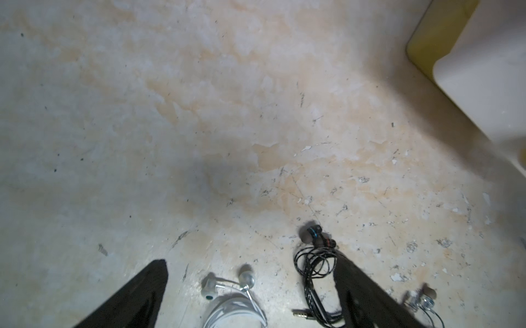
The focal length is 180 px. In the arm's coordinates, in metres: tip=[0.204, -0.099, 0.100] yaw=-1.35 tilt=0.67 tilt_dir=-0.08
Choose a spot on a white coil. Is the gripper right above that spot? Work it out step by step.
White coil: pixel (236, 307)
Where the gripper would land: (233, 235)
Error right in the picture ≈ 0.004 m
Error up in the picture ≈ -0.059 m
Picture right, in the arm's axes = (cos(yaw), sin(yaw)) = (cos(-1.35), sin(-1.35)) = (0.219, -0.976)
Picture up, in the arm's axes = (-sin(yaw), cos(yaw)) = (0.976, 0.219)
Move = error right · picture right + error up · picture up = 0.004 · (0.219, -0.976) + (-0.059) · (0.976, 0.219) = (-0.057, -0.017) m
New position = tip + move = (0.204, -0.099) + (-0.057, -0.017) = (0.147, -0.116) m
Distance to move = √((-0.057)² + (-0.017)²) = 0.059 m
Lined up (within 0.02 m)? 0.059 ≥ 0.02, so no
